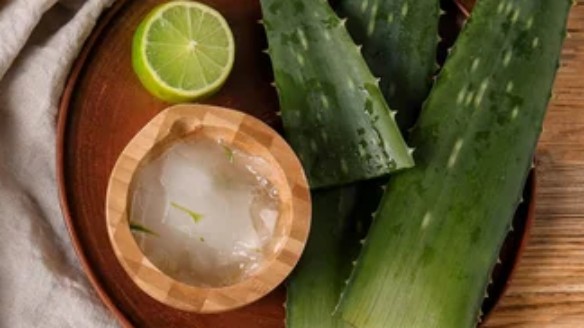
**Question:** What's the grasp width for the aloe vera gel? (in cm) Just the number.
**Answer:** 7.3

**Question:** open gripper how much for the halved lime? (in cm) Just the number.
**Answer:** 5.0

**Question:** Depth reading at the aloe vera leaf at column 478, row 125? (in cm) Just the number.
**Answer:** 81.4

**Question:** how far away is the aloe vera gel from the camera in this shot
(in cm) Just the number.
**Answer:** 80.6

